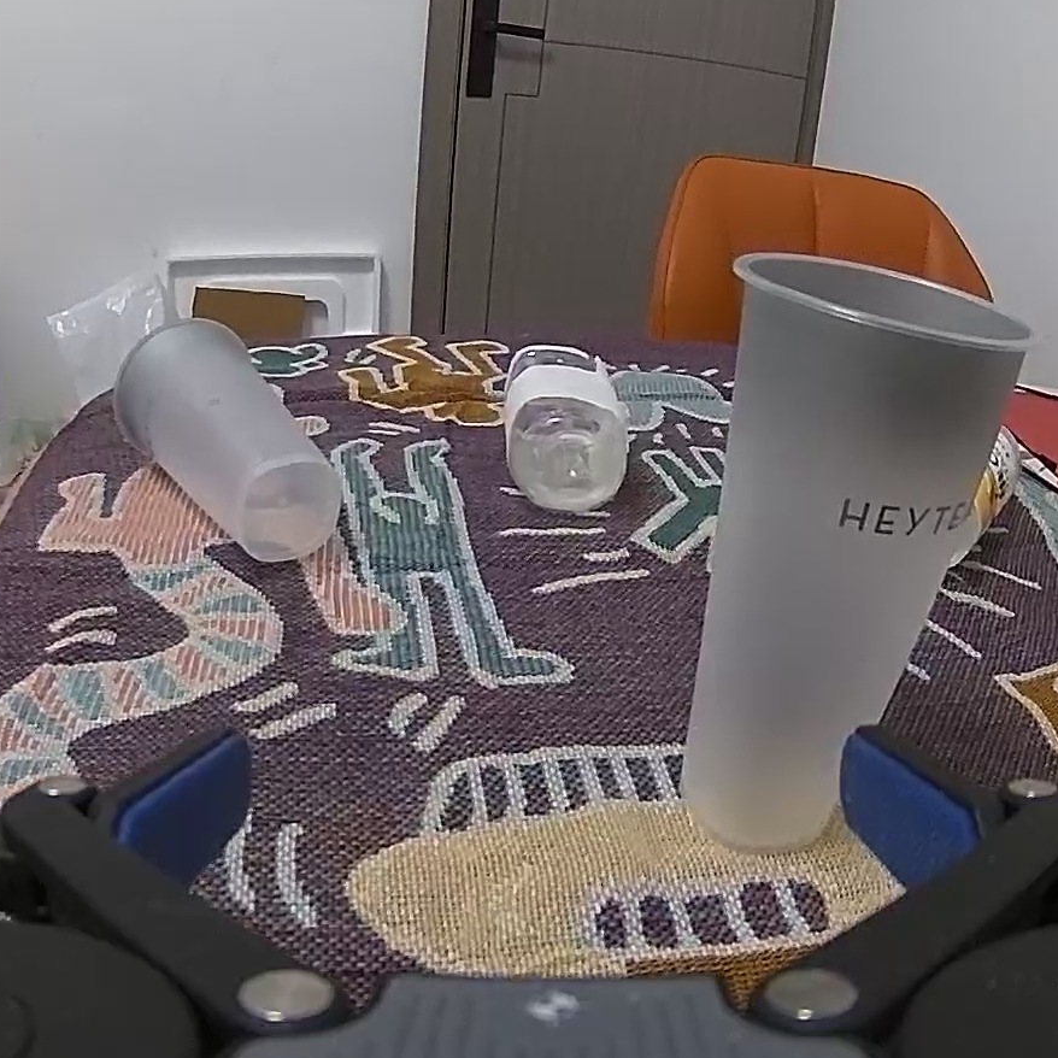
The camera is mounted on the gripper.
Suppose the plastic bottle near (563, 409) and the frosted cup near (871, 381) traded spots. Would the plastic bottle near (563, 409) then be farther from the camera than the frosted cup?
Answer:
no
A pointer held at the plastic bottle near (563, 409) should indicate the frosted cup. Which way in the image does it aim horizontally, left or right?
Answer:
right
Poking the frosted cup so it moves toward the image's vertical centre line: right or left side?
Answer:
right
